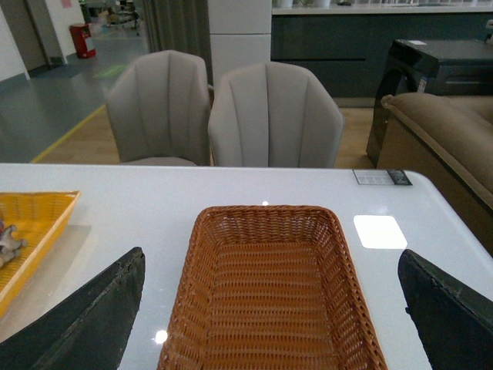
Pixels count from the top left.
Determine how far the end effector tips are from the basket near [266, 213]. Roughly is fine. 45 cm.
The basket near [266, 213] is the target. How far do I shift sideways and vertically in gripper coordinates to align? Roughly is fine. 3 cm to the right; 24 cm down.
